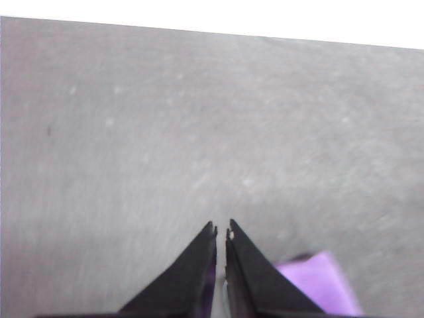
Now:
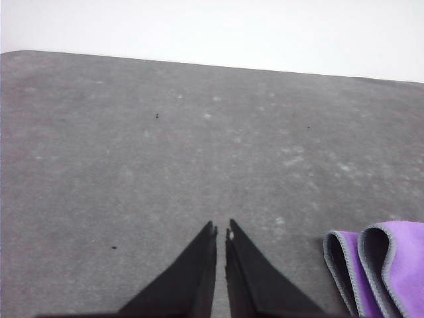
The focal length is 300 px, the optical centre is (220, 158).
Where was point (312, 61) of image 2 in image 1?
[223, 20]
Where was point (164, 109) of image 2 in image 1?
[57, 117]
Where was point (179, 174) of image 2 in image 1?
[86, 224]
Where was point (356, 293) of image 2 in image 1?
out of view
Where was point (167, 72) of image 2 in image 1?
[53, 41]
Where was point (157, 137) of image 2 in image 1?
[54, 169]
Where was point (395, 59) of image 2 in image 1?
[303, 19]
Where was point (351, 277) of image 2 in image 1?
out of view
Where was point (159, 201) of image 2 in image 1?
[69, 268]
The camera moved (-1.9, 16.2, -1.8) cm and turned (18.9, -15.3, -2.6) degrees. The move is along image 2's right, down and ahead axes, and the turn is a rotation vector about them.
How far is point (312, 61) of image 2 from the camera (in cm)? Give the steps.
In image 1: (223, 20)
Lens distortion: small
With the camera's turn undone = (223, 20) rotated by (-18.9, 15.3, 2.6) degrees = (306, 127)
Shift in y = 127 - 61 = 66 px
Pixels from centre = 127 - 158 = -31 px
Depth = (focal length * move down - pixels from centre * move ahead) / shift = (300 * 16.2 - (-31) * (-1.8)) / 66 = (4860 - 55.8) / 66 = 4804.2 / 66 = 72.8 cm
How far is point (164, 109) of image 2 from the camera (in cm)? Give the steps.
In image 1: (57, 117)
Lens distortion: small
With the camera's turn undone = (57, 117) rotated by (-18.9, 15.3, 2.6) degrees = (149, 212)
Shift in y = 212 - 109 = 103 px
Pixels from centre = 212 - 158 = 54 px
Depth = (focal length * move down - pixels from centre * move ahead) / shift = (300 * 16.2 - 54 * (-1.8)) / 103 = (4860 - (-97.2)) / 103 = 4957.2 / 103 = 48.1 cm
